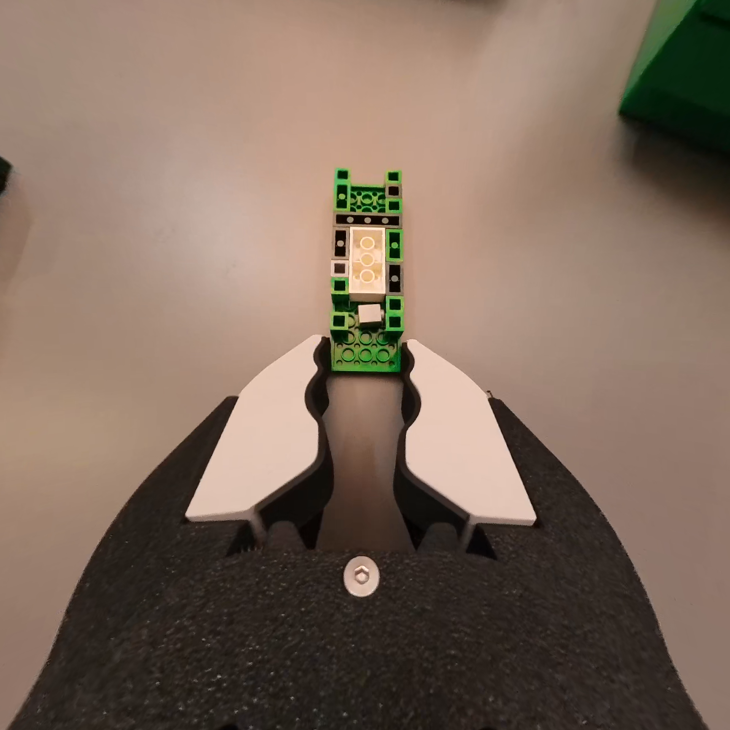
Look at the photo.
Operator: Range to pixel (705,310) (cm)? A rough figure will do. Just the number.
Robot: 16
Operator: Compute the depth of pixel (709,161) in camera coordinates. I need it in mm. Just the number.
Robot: 175
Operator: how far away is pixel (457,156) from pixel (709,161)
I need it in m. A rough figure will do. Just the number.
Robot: 0.15
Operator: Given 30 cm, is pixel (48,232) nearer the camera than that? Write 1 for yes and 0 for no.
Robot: 1
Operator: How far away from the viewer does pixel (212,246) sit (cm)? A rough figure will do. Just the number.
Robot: 15
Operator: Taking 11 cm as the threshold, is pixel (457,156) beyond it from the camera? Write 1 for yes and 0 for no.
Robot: 1
